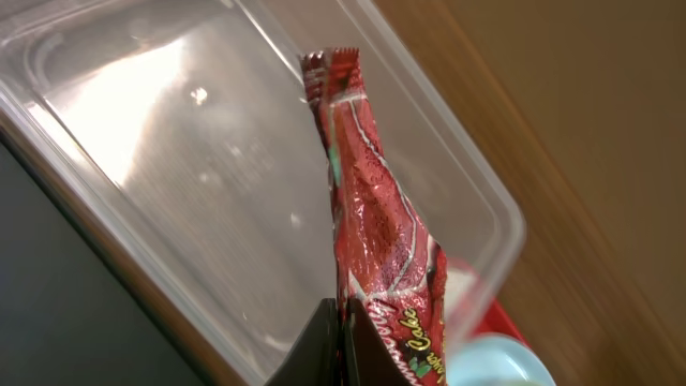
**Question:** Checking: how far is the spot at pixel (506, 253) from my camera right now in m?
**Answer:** I'd estimate 0.22 metres.

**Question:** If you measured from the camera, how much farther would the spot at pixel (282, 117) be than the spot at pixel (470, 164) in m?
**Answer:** Roughly 0.05 metres.

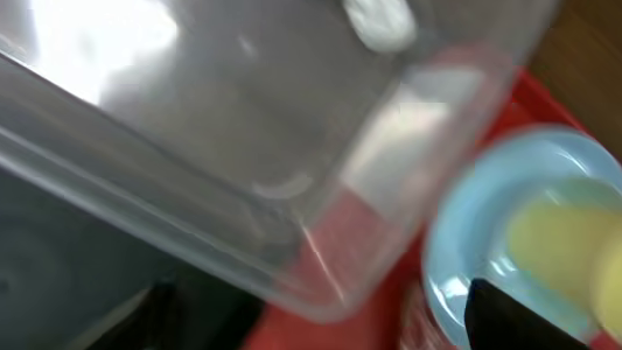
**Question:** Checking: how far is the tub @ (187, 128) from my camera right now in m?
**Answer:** I'd estimate 0.23 metres.

